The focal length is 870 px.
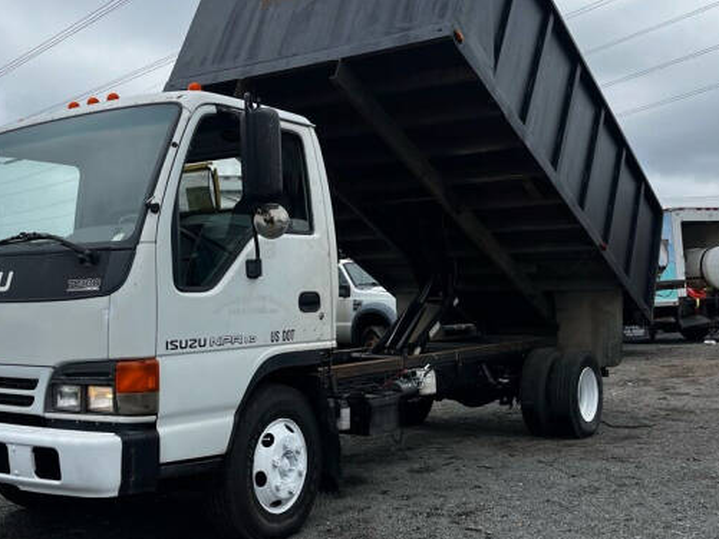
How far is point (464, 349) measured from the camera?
7.29 m

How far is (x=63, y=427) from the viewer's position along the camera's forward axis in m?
3.86

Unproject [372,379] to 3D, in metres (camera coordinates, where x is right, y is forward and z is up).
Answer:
(0.09, 6.03, -0.76)

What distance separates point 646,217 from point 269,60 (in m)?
4.61

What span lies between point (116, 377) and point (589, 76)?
5.07 meters

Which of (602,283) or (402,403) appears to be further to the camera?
(602,283)

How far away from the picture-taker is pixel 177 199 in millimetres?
4166

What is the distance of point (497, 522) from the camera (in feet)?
16.8

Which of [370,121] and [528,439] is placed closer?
[370,121]

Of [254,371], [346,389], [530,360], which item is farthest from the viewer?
[530,360]

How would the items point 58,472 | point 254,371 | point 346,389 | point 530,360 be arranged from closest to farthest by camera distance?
point 58,472 < point 254,371 < point 346,389 < point 530,360

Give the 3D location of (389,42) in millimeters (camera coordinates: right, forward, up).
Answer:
(185, 5379, 1403)

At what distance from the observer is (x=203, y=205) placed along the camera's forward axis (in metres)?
4.44

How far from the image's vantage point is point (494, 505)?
18.1 ft

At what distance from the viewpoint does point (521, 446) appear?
7.57 m

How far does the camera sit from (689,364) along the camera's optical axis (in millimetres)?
14539

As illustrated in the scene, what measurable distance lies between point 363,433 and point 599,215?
10.5 feet

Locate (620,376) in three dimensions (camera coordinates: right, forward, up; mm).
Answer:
(3983, 13359, -1630)

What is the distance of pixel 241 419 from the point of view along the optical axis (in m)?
4.46

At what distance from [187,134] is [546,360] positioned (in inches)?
177

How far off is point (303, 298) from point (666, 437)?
4.35 m

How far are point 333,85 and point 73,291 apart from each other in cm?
269

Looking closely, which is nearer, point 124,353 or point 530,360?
point 124,353
